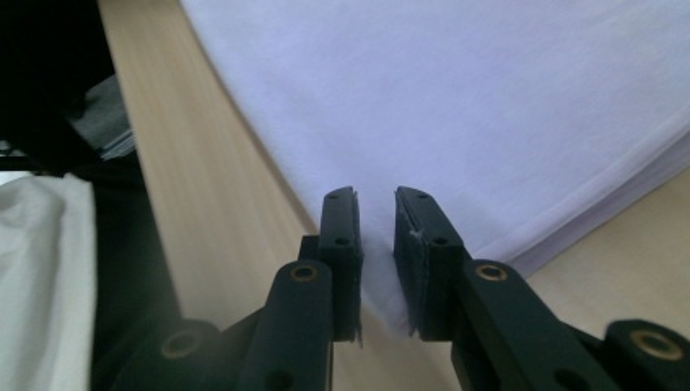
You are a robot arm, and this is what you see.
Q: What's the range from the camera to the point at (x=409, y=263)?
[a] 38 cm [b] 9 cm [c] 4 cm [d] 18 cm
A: b
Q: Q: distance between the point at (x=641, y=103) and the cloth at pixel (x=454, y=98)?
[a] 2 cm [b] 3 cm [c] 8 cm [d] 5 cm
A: c
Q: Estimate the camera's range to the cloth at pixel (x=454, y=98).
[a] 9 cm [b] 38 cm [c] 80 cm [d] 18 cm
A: d
